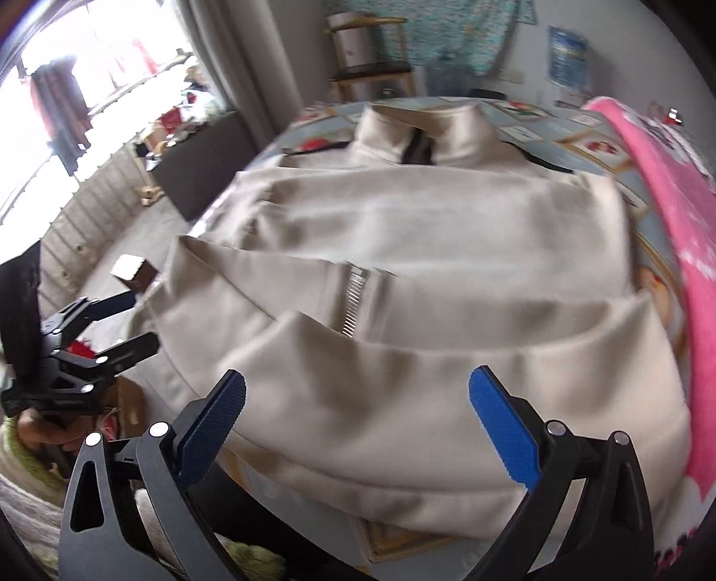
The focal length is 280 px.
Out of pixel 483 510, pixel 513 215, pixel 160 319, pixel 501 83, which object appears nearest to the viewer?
pixel 483 510

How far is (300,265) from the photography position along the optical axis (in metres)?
0.216

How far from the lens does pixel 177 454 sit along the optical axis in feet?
0.189

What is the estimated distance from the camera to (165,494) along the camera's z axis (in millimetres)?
39

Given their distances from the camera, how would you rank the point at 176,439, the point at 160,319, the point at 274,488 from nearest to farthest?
1. the point at 176,439
2. the point at 274,488
3. the point at 160,319

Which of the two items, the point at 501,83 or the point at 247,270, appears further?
the point at 501,83

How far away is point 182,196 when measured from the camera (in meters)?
1.250

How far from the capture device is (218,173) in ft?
4.281

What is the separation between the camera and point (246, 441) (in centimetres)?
15.2

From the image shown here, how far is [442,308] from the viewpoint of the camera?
0.173 m

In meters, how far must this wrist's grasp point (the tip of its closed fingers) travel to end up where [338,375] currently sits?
0.036

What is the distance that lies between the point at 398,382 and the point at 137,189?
2.718 metres

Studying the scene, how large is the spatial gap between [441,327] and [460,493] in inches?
4.09

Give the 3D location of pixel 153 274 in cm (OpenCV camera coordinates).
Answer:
(-88.6, -9.8, 98.1)

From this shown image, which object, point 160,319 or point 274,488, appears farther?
point 160,319

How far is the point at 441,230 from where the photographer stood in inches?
8.77

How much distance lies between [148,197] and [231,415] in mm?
2592

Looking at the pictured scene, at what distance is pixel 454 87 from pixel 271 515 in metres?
1.965

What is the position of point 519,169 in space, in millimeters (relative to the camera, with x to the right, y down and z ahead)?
(201, -156, 268)

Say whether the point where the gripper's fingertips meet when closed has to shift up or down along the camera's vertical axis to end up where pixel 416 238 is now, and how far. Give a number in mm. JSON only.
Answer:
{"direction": "up", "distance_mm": 85}

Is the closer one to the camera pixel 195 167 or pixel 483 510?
pixel 483 510

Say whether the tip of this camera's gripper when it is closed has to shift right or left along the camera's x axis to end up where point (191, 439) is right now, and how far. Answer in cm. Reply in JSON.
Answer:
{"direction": "left", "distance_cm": 5.0}

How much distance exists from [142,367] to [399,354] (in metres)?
0.244

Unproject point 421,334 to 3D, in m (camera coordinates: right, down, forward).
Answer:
(0.042, 0.024, 0.172)

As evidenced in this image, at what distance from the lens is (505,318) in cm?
16.3

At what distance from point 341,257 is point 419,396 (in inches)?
5.18

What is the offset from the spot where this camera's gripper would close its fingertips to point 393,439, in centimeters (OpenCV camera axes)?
(2.1, 4.4, 1.0)
